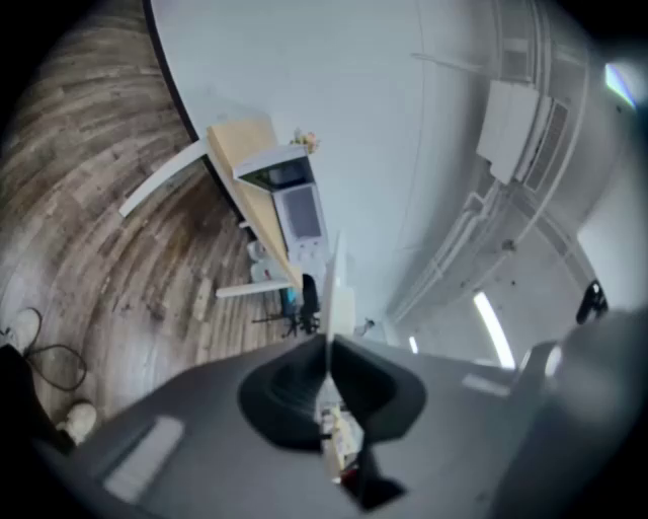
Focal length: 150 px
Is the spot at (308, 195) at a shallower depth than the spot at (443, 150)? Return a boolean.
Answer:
true
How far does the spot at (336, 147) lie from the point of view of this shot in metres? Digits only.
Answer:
1.20
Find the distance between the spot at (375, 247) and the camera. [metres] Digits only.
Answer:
2.42
